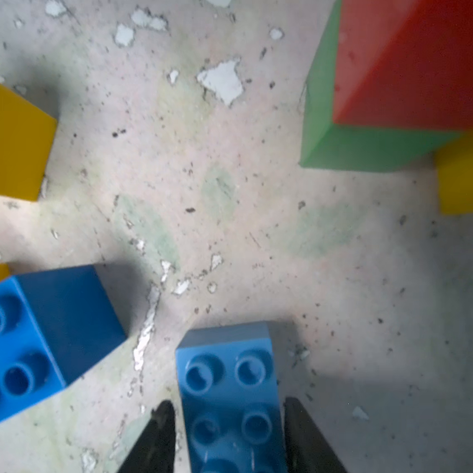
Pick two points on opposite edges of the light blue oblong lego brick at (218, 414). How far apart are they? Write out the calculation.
Real span ≈ 3.0 cm
Edge pixels: (184, 419), (281, 405)
Span in pixels = √((281 − 184)² + (419 − 405)²) = 98 px
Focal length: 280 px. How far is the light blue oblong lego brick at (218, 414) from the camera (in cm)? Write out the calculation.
Distance = focal length × real span ÷ span in pixels = 280 × 3.0 ÷ 98 = 8.6 cm
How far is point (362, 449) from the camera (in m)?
0.107
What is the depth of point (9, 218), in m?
0.114
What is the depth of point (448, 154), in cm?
9.7
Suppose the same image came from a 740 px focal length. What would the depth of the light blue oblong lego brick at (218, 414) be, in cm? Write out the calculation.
Distance = focal length × real span ÷ span in pixels = 740 × 3.0 ÷ 98 = 22.7 cm
